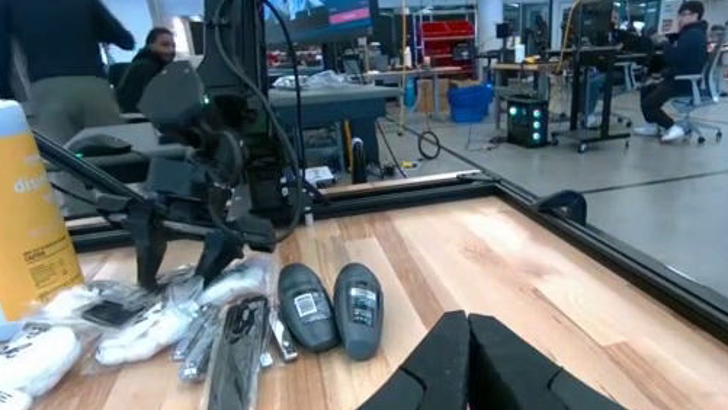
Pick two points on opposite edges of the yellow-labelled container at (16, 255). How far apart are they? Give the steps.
Real span ≈ 20.0 cm
Edges: (19, 105), (19, 319)
Apparent span = 319 − 105 = 214 px
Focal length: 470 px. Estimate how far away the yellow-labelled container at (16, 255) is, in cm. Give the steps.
Distance from the camera = focal length × real span / apparent span = 470 × 20.0 / 214 = 43.9 cm
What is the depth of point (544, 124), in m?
4.884
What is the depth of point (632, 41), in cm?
477.7
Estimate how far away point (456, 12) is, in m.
5.097
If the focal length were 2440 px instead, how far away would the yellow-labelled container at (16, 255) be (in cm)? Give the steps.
Distance from the camera = focal length × real span / apparent span = 2440 × 20.0 / 214 = 228.0 cm
